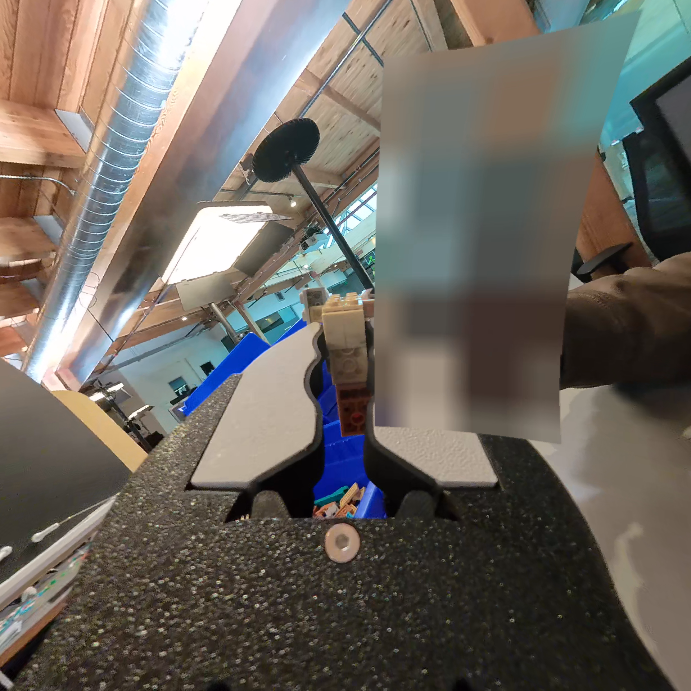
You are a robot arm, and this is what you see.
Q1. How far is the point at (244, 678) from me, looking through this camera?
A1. Maybe 37 mm.

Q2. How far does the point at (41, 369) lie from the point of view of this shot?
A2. Estimated at 4112 mm.

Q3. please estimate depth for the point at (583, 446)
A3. 264 mm from the camera.

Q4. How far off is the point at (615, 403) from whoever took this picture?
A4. 285 mm from the camera.

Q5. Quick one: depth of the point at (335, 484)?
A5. 406 mm.

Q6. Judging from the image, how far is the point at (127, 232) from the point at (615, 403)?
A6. 3784 mm or so.

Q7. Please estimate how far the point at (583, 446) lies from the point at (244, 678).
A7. They're about 326 mm apart.

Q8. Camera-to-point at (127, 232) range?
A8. I'd estimate 2907 mm.

